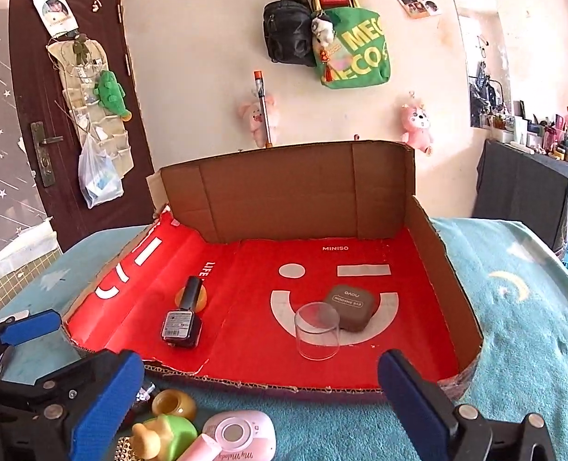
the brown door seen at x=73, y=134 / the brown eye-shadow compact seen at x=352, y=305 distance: 1.21 m.
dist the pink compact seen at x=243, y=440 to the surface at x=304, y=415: 0.05 m.
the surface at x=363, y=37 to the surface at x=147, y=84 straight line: 1.10 m.
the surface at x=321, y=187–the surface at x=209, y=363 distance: 0.25 m.
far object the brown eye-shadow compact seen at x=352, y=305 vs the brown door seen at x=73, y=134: The brown door.
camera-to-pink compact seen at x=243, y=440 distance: 0.14 m.
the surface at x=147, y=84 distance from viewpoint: 1.28 m.
